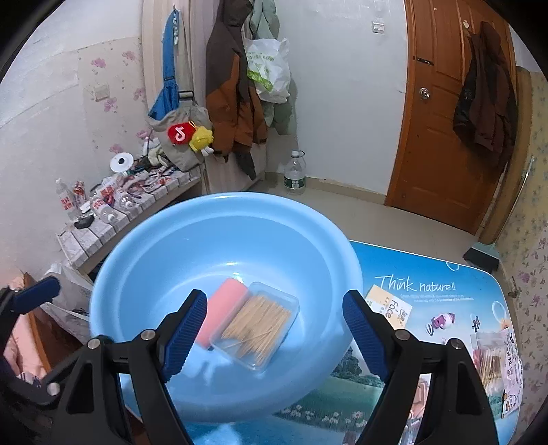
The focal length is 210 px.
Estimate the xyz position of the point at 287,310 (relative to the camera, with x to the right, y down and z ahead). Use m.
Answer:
(0.014, 0.086, 0.225)

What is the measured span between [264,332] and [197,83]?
1.020m

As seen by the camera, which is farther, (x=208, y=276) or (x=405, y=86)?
(x=405, y=86)

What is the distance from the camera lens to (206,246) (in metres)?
0.278

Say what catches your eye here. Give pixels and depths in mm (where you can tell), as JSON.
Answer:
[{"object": "water bottle", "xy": [294, 174]}, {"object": "table", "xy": [427, 267], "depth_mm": 285}, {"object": "cluttered tiled shelf", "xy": [130, 205], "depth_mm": 659}, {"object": "light blue plastic basin", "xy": [144, 246], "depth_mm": 219}, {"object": "yellow card", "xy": [387, 304], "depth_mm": 216}, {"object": "pink cylinder", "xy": [223, 308], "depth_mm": 213}]

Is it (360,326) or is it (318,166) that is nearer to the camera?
(360,326)

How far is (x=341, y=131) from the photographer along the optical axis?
50.70 inches

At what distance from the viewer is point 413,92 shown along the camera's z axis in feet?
2.867

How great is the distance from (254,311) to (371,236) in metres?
1.157

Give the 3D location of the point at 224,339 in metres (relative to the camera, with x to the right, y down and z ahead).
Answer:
(-0.053, 0.110, 0.195)

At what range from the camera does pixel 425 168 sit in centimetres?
114.0

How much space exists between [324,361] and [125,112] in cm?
134.9

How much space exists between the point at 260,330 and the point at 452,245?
1.557 meters

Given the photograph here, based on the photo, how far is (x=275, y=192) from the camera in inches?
62.54

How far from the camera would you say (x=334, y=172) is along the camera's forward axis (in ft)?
4.937

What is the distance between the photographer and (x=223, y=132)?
35.29 inches

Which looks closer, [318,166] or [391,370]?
[391,370]

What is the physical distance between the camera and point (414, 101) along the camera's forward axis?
2.976 ft
